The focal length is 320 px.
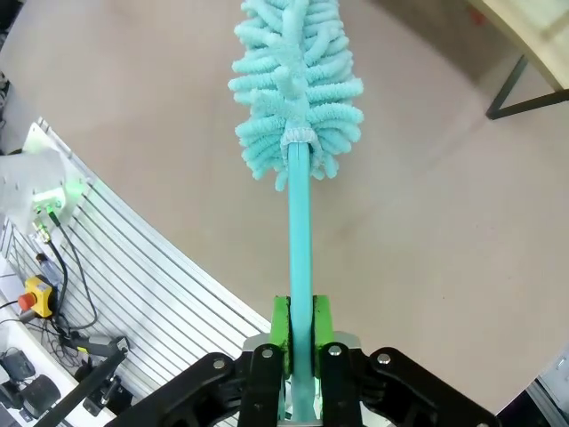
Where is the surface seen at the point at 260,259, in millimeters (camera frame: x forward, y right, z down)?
(408, -28, 49)

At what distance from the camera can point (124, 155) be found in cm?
40.7

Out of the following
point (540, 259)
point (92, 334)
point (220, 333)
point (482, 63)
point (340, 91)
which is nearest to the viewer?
point (340, 91)

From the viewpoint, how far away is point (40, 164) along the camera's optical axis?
0.517m

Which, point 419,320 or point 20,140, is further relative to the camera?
point 20,140

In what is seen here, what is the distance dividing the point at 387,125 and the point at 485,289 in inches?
10.23

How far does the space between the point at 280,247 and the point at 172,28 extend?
13.09 inches

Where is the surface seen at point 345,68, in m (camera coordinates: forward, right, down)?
(0.141, 0.030, -0.073)

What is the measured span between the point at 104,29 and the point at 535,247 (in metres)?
0.711

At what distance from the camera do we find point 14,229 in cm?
63.9

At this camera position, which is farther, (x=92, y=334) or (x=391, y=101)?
(x=92, y=334)

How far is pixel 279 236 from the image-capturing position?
39.9cm

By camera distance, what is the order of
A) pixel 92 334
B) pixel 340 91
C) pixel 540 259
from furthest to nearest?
pixel 92 334 > pixel 540 259 > pixel 340 91

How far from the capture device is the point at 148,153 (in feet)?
1.318

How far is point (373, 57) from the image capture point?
341mm

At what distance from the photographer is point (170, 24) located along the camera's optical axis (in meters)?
0.363

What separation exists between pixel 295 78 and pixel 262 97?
1.7 centimetres

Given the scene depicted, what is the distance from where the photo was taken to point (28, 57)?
1.312 feet

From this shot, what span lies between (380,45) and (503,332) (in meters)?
0.437

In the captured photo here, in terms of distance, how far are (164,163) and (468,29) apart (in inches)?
17.35

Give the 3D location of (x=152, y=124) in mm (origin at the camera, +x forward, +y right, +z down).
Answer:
(394, -175, -128)

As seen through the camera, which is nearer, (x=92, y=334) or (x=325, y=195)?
(x=325, y=195)

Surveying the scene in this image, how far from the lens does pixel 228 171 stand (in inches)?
15.43
